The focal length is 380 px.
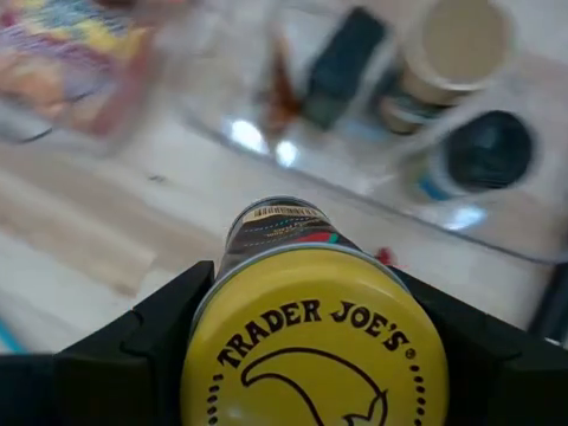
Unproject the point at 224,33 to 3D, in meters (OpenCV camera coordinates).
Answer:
(-0.053, -0.157, 0.334)

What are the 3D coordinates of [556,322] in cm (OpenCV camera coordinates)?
(20.8, 8.4, 30.5)

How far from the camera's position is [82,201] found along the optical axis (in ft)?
1.059

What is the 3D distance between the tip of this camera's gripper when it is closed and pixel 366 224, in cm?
22.3

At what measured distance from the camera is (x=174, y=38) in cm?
33.3

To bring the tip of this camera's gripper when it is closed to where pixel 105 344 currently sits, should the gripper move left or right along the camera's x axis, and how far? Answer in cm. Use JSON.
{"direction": "left", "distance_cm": 3.2}

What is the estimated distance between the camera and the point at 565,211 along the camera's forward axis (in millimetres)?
325

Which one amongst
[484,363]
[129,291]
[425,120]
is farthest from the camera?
[129,291]

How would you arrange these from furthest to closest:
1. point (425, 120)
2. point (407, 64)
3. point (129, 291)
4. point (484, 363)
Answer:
point (129, 291)
point (425, 120)
point (407, 64)
point (484, 363)

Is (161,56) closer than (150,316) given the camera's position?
No

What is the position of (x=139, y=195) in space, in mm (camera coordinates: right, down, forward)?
(-125, -15, 324)

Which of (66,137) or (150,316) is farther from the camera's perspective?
(66,137)

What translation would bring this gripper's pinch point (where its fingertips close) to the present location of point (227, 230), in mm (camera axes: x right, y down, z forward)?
(-51, -5, 212)

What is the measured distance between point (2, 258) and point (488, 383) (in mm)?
378

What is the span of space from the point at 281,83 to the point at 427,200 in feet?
0.515

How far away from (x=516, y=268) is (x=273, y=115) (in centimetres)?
23.4

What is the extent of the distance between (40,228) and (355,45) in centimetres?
29.3

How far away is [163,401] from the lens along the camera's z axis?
0.063 m

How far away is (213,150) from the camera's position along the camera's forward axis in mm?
327

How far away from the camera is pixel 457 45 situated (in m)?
0.215

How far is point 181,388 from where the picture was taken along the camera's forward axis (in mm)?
66

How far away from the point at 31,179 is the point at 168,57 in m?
0.161

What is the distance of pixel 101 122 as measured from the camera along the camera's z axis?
28.8 cm

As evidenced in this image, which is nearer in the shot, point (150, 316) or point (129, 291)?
point (150, 316)

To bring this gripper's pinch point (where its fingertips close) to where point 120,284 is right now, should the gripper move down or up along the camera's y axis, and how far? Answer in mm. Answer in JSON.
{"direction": "down", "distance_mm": 42}

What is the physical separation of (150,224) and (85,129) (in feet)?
0.298

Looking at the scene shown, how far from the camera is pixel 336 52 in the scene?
0.798ft
